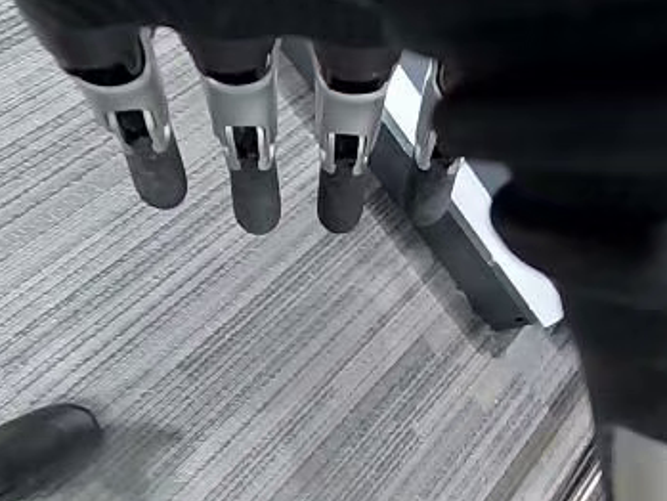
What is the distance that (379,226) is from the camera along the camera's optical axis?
0.676 metres

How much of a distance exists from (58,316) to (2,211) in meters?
0.104

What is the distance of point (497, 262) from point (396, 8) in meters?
0.566

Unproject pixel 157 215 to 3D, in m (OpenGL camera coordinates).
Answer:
(-0.170, 0.033, -0.587)

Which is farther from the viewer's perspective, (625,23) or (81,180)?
(81,180)

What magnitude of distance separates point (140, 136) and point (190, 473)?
0.469m

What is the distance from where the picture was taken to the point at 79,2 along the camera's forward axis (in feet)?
0.270

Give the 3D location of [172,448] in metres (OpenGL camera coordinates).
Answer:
(-0.149, -0.184, -0.542)

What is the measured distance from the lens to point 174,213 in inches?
23.37

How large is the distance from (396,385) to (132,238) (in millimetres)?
311

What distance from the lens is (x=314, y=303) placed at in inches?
24.65

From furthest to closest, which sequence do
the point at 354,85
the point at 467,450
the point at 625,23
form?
the point at 467,450 > the point at 354,85 > the point at 625,23

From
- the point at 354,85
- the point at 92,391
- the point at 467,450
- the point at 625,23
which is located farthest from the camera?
the point at 467,450

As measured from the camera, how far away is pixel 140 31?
4.47 inches

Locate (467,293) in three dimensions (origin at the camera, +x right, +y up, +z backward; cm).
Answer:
(15.7, -5.2, -69.9)

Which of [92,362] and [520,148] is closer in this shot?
[520,148]

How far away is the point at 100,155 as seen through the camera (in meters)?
0.581

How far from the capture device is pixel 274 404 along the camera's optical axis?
58.6 centimetres

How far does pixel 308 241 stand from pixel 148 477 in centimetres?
28.0

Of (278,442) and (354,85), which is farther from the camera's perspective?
(278,442)

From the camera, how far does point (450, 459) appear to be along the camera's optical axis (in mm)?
645

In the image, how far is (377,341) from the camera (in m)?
0.644

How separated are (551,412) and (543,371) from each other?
5.0 centimetres
